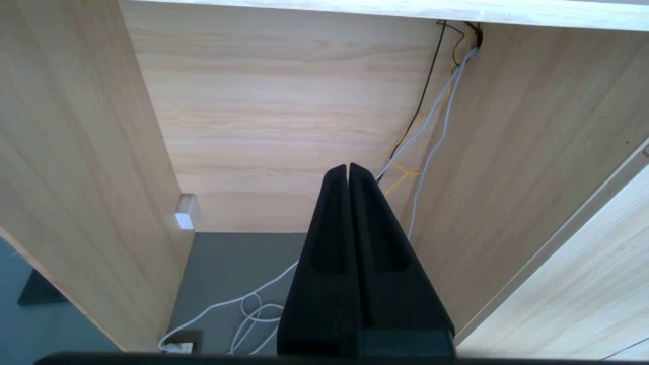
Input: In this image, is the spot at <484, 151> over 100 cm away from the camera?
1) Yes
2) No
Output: 2
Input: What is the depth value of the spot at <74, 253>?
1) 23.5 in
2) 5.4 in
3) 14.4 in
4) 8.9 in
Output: 1
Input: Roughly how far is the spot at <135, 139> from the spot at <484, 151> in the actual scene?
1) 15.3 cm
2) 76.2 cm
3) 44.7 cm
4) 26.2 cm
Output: 2
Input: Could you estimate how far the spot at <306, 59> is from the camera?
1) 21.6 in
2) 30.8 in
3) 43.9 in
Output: 2
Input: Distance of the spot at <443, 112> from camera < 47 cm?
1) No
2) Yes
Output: 1
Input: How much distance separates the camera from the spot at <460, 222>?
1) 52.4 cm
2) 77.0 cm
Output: 2
